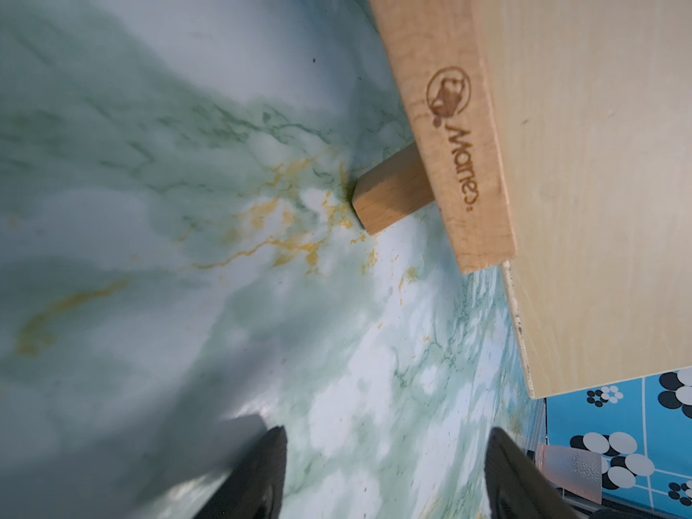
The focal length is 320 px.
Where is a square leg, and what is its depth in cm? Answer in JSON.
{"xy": [391, 195], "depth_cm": 11.9}
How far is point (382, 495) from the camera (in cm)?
14.6
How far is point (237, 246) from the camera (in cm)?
8.4
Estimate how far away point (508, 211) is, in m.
0.094
